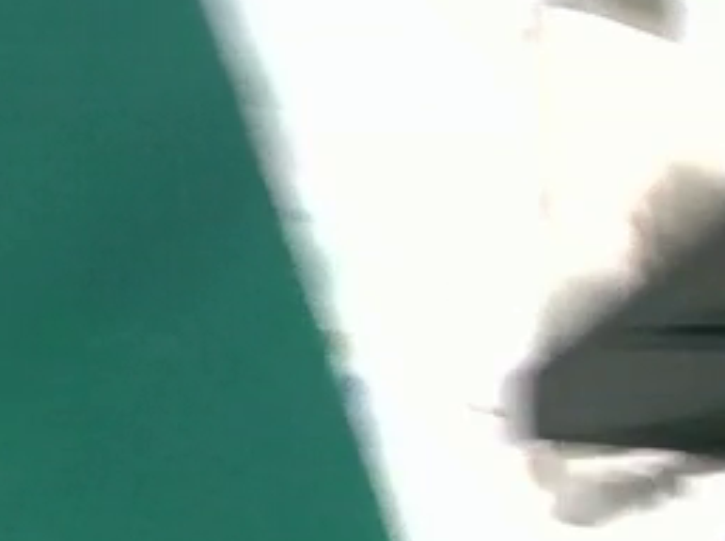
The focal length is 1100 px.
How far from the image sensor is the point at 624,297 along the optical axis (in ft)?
0.682

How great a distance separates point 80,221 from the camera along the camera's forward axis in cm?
27.7

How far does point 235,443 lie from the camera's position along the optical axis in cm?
31.3

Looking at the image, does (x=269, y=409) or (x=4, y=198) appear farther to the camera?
(x=269, y=409)

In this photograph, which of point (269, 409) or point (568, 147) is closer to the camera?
point (269, 409)

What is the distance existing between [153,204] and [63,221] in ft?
0.095

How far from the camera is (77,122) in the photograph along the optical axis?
0.909ft

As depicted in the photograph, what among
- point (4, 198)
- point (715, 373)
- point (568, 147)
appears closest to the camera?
point (715, 373)

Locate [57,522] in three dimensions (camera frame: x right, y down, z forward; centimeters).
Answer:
(-7.7, 6.3, 26.7)

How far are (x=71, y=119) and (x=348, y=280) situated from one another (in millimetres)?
110

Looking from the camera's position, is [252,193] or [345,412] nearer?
[252,193]

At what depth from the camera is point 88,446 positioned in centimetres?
27.6

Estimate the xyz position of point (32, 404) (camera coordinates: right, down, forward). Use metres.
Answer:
(-0.082, 0.033, 0.264)

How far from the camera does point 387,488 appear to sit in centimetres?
36.3

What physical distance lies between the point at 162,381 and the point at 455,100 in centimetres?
15.8

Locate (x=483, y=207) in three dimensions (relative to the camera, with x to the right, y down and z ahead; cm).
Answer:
(4.2, -2.2, 40.4)

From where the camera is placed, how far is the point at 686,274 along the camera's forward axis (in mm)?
203

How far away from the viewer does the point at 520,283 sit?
419 millimetres

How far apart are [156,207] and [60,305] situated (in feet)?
0.133

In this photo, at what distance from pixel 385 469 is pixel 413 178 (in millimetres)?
97

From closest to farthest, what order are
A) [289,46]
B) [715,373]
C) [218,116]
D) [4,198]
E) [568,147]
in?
1. [715,373]
2. [4,198]
3. [218,116]
4. [289,46]
5. [568,147]

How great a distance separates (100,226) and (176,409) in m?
0.054

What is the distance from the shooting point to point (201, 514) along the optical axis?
0.303 meters
